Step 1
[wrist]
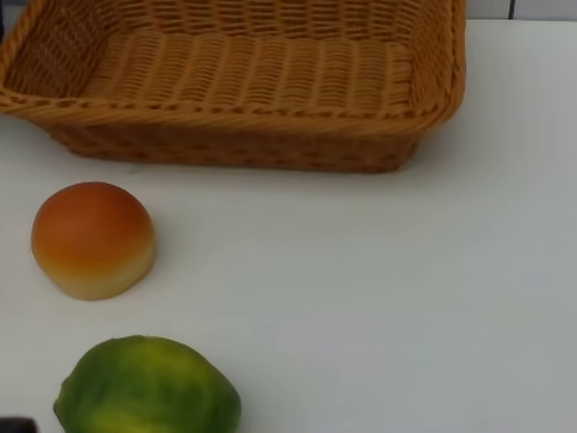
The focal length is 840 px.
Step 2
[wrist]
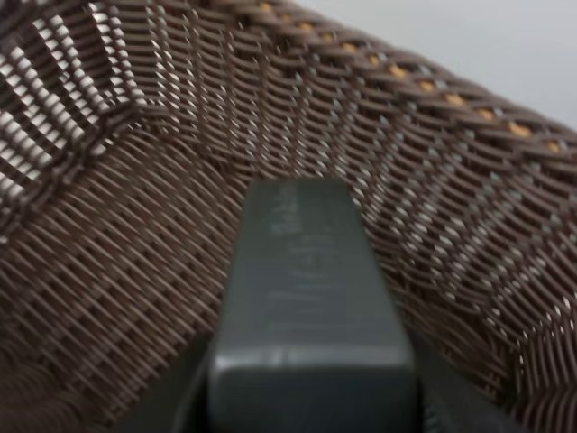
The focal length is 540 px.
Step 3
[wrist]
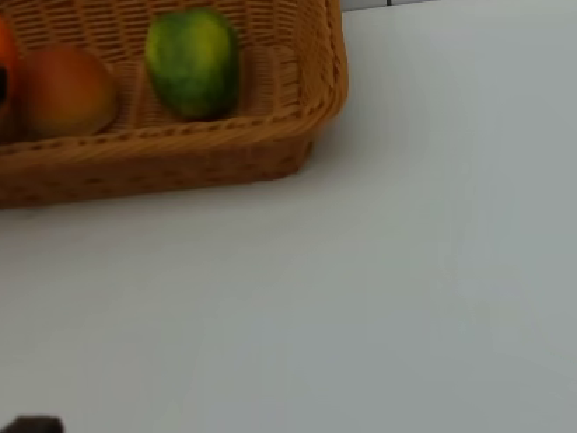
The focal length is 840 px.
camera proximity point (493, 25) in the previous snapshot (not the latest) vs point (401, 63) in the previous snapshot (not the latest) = point (401, 63) in the previous snapshot (not the latest)
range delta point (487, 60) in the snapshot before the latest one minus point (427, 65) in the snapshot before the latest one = 130 mm
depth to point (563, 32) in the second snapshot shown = 308 mm
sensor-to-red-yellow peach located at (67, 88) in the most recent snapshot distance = 557 mm
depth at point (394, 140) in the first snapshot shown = 509 mm
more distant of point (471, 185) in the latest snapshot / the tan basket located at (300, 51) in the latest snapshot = the tan basket located at (300, 51) in the latest snapshot
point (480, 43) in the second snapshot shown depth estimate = 319 mm
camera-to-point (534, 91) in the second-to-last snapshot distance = 315 mm
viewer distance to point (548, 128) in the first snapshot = 578 mm
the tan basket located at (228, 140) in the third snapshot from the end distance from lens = 529 mm
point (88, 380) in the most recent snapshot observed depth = 462 mm
